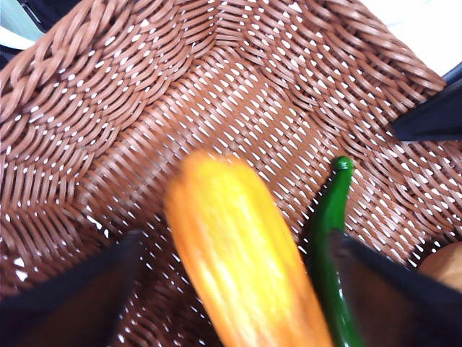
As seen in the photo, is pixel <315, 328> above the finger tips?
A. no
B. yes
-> A
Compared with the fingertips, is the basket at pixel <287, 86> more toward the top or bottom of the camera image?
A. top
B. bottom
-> A
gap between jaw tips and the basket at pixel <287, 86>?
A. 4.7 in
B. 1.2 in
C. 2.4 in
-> A
